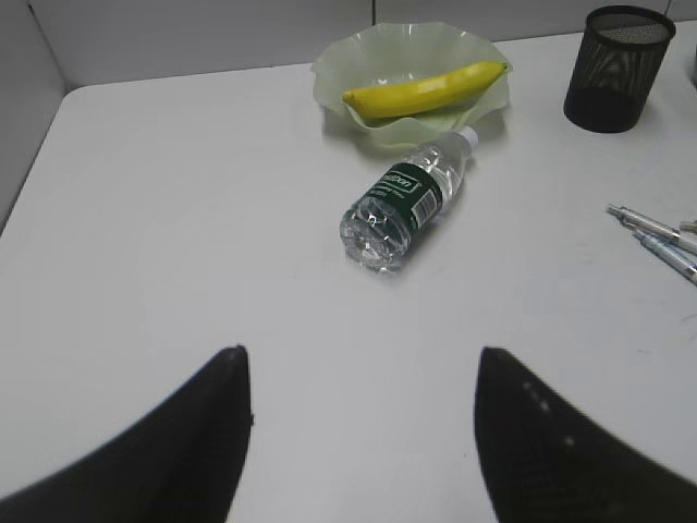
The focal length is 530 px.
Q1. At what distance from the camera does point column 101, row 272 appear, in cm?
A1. 47.7 cm

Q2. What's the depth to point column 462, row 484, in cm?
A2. 34.1 cm

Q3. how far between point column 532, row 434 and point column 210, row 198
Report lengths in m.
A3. 0.487 m

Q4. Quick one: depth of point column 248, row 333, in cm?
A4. 42.6 cm

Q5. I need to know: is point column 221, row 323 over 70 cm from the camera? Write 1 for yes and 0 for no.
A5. 0

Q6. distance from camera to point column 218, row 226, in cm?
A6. 51.0 cm

